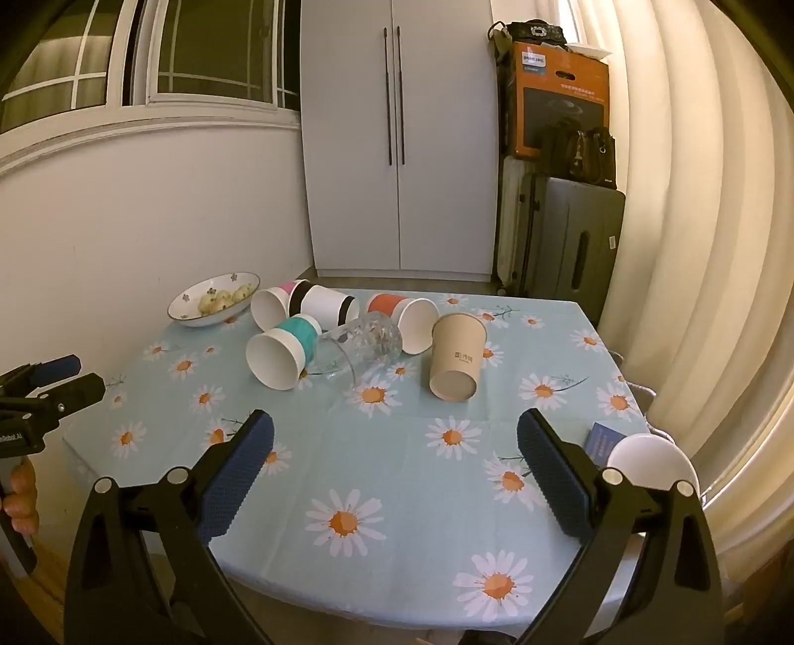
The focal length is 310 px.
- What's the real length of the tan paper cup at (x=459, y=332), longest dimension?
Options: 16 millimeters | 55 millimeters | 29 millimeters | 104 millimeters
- 104 millimeters
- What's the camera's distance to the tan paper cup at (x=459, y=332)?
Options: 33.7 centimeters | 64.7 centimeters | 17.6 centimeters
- 33.7 centimeters
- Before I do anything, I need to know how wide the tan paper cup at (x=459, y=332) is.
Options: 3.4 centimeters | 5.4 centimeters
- 5.4 centimeters
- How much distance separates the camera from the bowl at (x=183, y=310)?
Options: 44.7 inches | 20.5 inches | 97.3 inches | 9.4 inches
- 20.5 inches
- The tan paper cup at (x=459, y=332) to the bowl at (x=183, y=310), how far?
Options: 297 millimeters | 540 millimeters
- 540 millimeters
